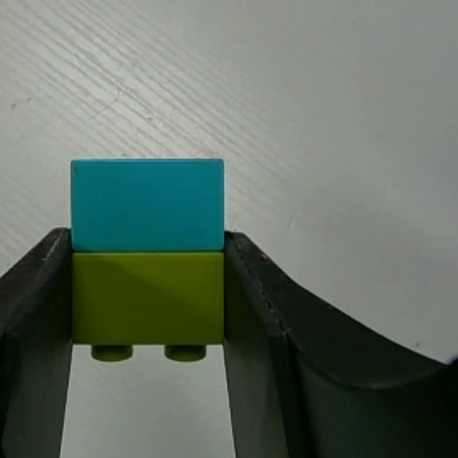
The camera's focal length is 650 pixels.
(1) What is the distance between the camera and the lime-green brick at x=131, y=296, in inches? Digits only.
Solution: 5.2
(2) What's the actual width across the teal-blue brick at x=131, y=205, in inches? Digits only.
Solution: 0.7
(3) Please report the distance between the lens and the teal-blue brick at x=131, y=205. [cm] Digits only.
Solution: 13.3
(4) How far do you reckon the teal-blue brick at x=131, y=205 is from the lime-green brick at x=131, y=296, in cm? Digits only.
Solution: 1.9
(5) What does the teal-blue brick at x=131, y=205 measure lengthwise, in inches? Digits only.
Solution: 1.2
